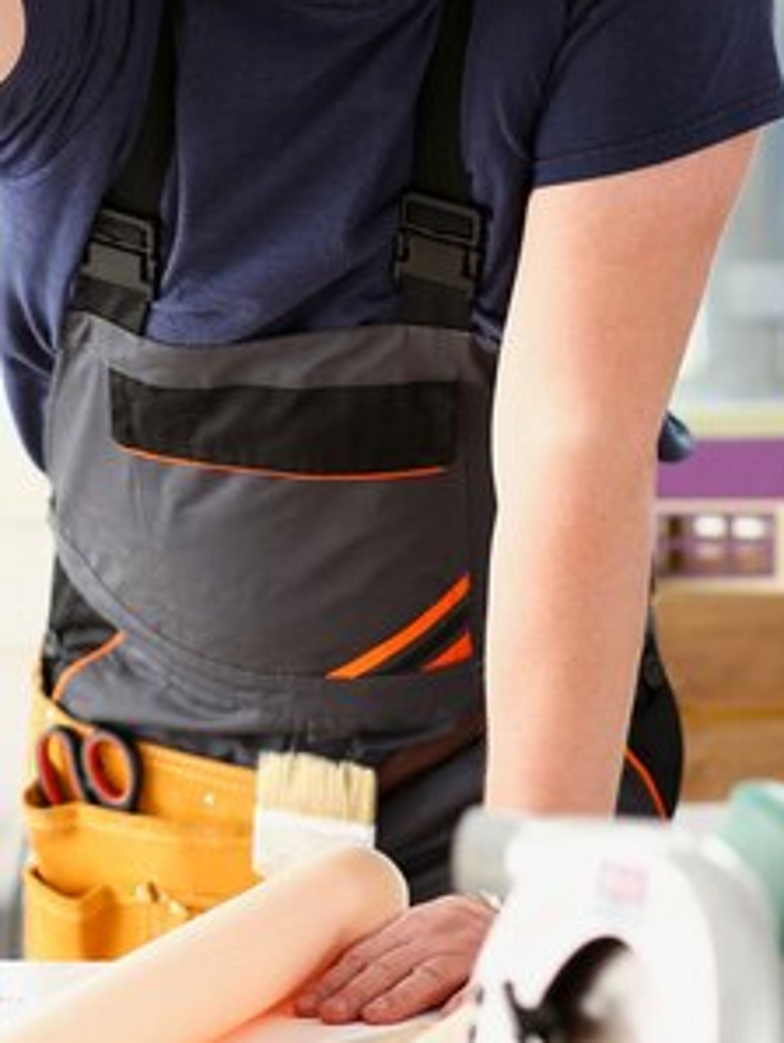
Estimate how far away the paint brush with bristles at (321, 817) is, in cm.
200.2
